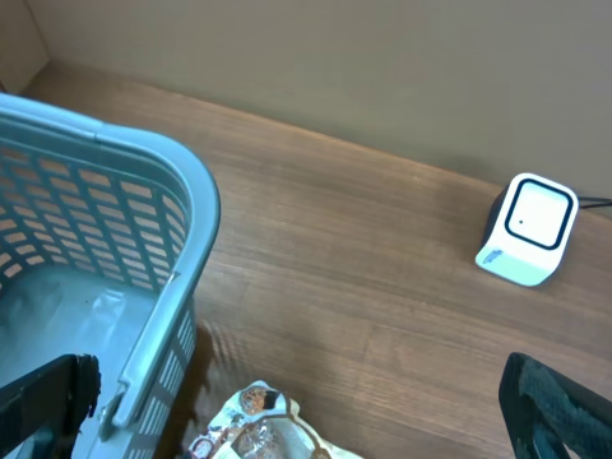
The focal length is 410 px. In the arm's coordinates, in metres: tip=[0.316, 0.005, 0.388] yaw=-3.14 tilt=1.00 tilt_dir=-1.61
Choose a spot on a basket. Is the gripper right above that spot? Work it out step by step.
Basket: at (52, 204)
Going straight down, the gripper lands at: (264, 453)
Error right in the image ≈ -0.207 m
Error up in the image ≈ 0.192 m
Image right, in the arm's axes = (cos(yaw), sin(yaw)) = (cos(-3.14), sin(-3.14)) = (-1.000, -0.002)
Image up, in the arm's axes = (-sin(yaw), cos(yaw)) = (0.002, -1.000)
Move = error right × image right + error up × image up = -0.207 × (-1.000, -0.002) + 0.192 × (0.002, -1.000) = (0.207, -0.192) m
Target = tip + move = (0.316, 0.005) + (0.207, -0.192) = (0.523, -0.187) m
Length of the move = √(0.207² + (-0.192)²) = 0.282 m
Lined up (within 0.02 m)? 0.282 ≥ 0.02, so no
